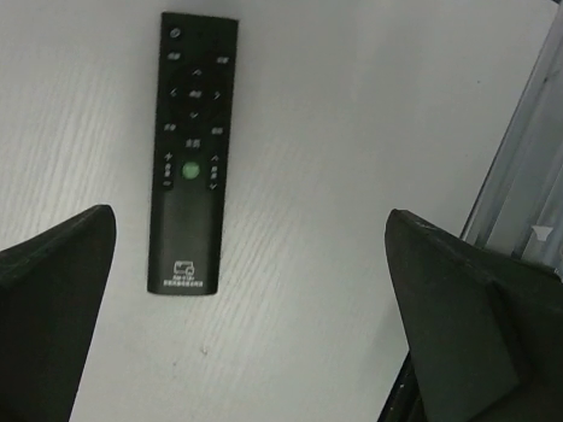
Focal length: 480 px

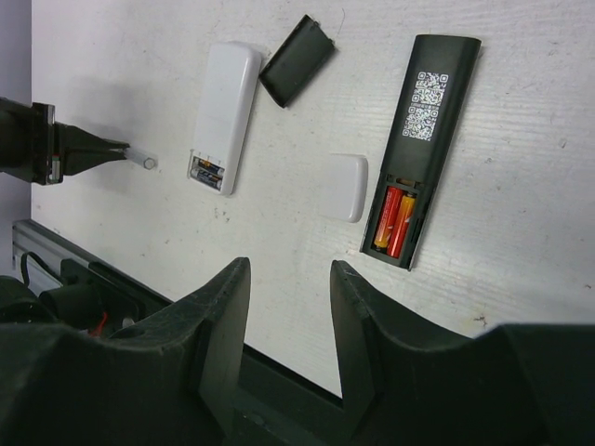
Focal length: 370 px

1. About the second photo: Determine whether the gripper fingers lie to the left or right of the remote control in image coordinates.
left
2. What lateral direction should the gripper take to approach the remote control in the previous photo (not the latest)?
left
